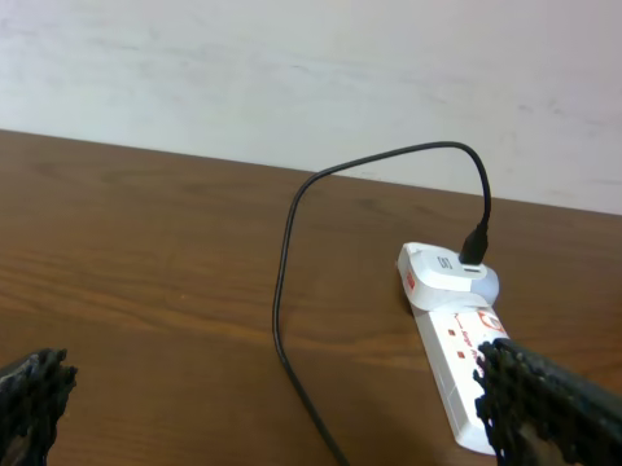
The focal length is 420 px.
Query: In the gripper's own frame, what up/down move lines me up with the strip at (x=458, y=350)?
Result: down: 13.3 cm
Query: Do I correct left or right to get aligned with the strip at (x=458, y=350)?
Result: right
